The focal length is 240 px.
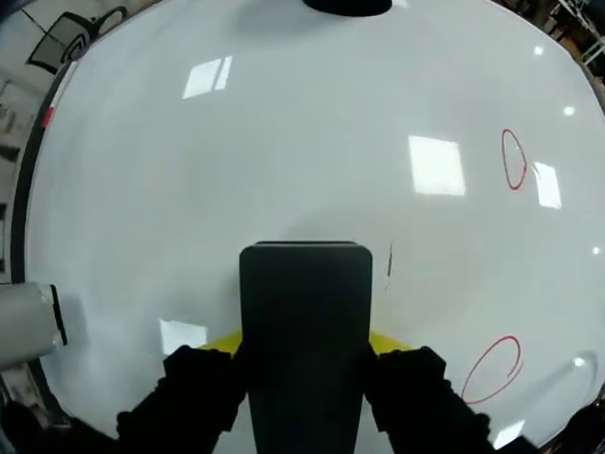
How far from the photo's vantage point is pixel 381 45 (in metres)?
0.132

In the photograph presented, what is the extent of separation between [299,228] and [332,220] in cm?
1.7

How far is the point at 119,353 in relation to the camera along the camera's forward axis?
123 millimetres

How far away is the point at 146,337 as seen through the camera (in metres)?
0.123

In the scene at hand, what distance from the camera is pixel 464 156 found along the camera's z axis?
0.118 m

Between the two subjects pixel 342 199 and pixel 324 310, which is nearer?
pixel 324 310

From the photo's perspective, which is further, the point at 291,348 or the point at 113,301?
the point at 113,301

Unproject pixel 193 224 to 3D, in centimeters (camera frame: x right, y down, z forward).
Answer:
(-6.3, -0.2, 12.8)

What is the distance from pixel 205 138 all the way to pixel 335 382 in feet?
0.488

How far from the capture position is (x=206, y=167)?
13.1cm

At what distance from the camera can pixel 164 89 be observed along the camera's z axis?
5.69 inches

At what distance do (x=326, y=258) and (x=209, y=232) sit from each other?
0.073 meters

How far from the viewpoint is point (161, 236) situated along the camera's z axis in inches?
5.08

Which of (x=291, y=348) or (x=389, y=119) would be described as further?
(x=389, y=119)

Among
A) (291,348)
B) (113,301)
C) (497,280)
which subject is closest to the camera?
(291,348)

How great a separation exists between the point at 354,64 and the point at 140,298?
20.9 centimetres

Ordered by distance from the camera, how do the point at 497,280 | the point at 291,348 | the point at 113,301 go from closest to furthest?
the point at 291,348 → the point at 497,280 → the point at 113,301

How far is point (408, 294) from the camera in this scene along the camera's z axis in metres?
0.113

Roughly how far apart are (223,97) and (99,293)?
17.1 centimetres

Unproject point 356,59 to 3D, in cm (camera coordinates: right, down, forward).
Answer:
(3.6, -11.4, 13.2)

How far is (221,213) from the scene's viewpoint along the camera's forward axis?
0.416 ft

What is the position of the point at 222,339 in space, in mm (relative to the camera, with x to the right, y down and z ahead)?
(-35, 49, 94)
